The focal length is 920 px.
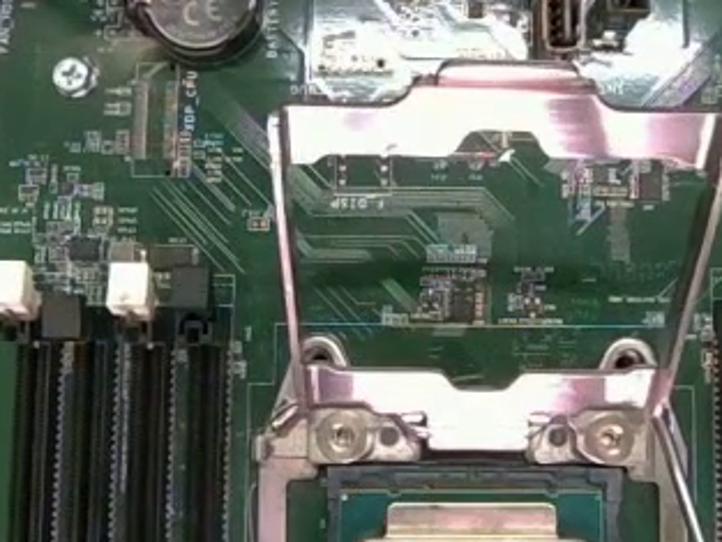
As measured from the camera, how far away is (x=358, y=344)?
0.17 meters

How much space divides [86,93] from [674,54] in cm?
11.0

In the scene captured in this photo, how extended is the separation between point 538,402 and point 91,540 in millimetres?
82

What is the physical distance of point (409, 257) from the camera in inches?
6.56

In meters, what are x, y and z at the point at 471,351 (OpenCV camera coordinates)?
(0.020, 0.014, 0.165)

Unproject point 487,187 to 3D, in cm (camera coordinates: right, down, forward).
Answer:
(2.3, -1.5, 16.7)

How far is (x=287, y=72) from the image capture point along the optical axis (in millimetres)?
170

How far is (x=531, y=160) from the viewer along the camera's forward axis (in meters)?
0.17

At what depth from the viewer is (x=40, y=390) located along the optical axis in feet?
0.55

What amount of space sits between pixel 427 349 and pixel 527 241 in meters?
0.03

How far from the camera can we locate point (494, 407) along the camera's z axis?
161 mm

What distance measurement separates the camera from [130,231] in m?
0.17

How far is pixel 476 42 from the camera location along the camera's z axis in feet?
0.55

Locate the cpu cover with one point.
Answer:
[607,118]

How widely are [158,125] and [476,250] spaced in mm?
63
